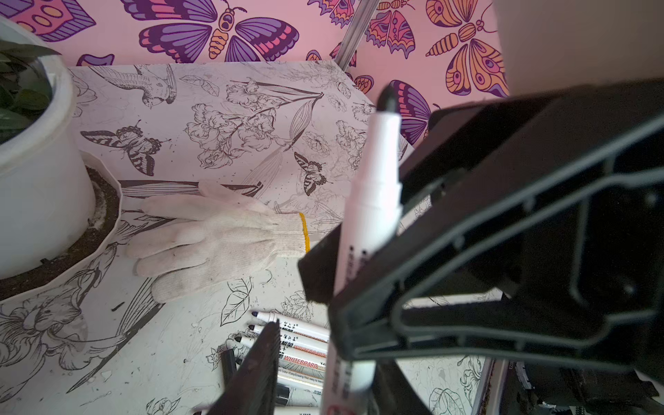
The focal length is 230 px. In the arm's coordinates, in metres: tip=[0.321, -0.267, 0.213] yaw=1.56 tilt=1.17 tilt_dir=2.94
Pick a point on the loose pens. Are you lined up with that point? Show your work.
Loose pens: at (301, 341)
Where the gripper would land if lowered straight down: (321, 334)
Gap right in the picture ≈ 0.059 m (as if seen from straight overhead; perspective puts the point's pixel left of the landing spot)
Gap up in the picture ≈ 0.030 m (as if seen from straight overhead; perspective puts the point's pixel below the landing spot)
Picture right, in the arm's axes = (cos(yaw), sin(yaw)) = (cos(1.56), sin(1.56)) = (0.011, 1.000)
Picture up, in the arm's axes = (-sin(yaw), cos(yaw)) = (-1.000, 0.011)
Move = gap right × picture right + gap up × picture up = 0.059 × (0.011, 1.000) + 0.030 × (-1.000, 0.011) = (-0.029, 0.059) m
New position = tip + move = (0.321, -0.267) + (-0.029, 0.059) = (0.292, -0.208) m
Distance to move = √((-0.029)² + 0.059²) = 0.066 m
Lined up (within 0.02 m)? 0.066 ≥ 0.02, so no
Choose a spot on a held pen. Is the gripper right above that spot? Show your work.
Held pen: at (377, 162)
Where the gripper would land if lowered straight down: (321, 334)
Gap right in the picture ≈ -0.016 m (as if seen from straight overhead; perspective puts the point's pixel right of the landing spot)
Gap up in the picture ≈ 0.021 m
Picture right, in the arm's axes = (cos(yaw), sin(yaw)) = (cos(1.56), sin(1.56)) = (0.011, 1.000)
Picture up, in the arm's axes = (-sin(yaw), cos(yaw)) = (-1.000, 0.011)
Move = gap right × picture right + gap up × picture up = -0.016 × (0.011, 1.000) + 0.021 × (-1.000, 0.011) = (-0.021, -0.016) m
New position = tip + move = (0.321, -0.267) + (-0.021, -0.016) = (0.300, -0.283) m
Distance to move = √((-0.021)² + (-0.016)²) = 0.026 m
Lined up (within 0.02 m)? 0.026 ≥ 0.02, so no
